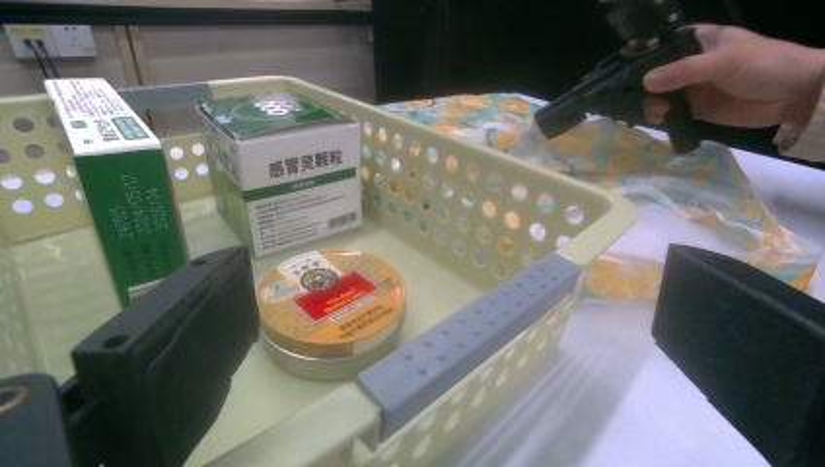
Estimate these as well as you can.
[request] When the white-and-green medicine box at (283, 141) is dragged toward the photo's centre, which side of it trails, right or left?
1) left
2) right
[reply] 1
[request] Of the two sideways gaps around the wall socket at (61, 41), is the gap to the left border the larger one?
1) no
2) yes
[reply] 1
